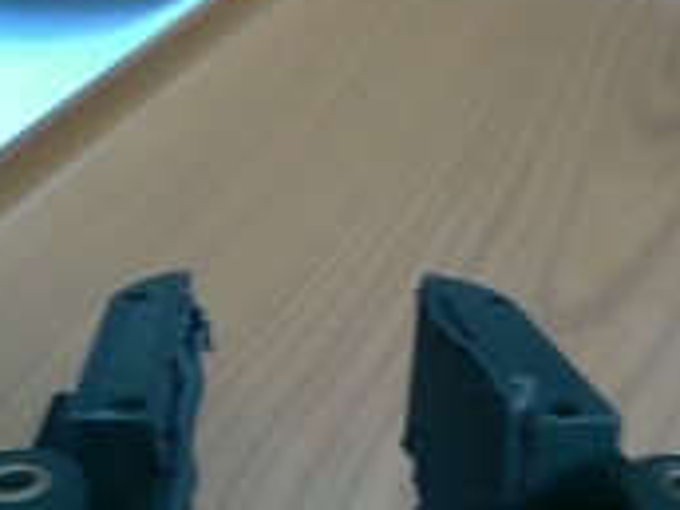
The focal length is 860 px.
How far does the spot at 1,361 lie from the point of view of this shot in centimeters? Spell it out.
Sixteen centimetres.
Guess how far the spot at 156,215 is from the lens. In centimeters, please. Spell it out.
Twenty centimetres.
Please estimate how far the spot at 480,179 lies from the spot at 1,361. In centimeters, please. Spell it out.
Fourteen centimetres.
